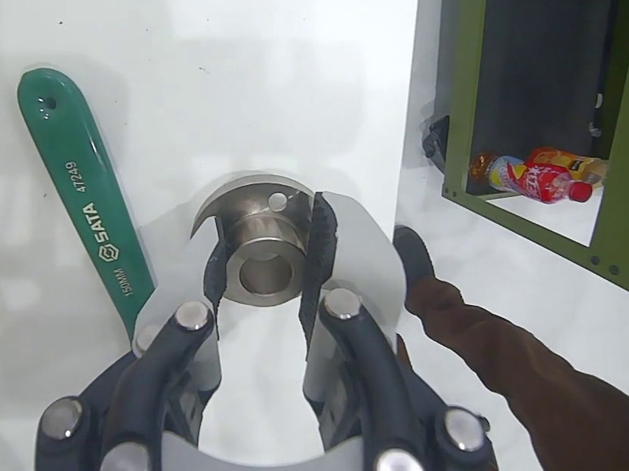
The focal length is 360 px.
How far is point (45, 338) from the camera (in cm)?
16.2
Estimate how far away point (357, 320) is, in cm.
8.4
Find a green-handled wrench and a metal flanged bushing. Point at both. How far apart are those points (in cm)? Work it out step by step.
Green-handled wrench: at (58, 116), depth ≈ 12.1 cm
Metal flanged bushing: at (263, 213), depth ≈ 12.9 cm
Gap across the image ≈ 7.6 cm
Depth gap = 12.9 − 12.1 = 0.8 cm
Total distance = √(gap across the image² + depth gap²) = √(7.6² + 0.8²) = 7.6 cm
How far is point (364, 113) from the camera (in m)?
0.14
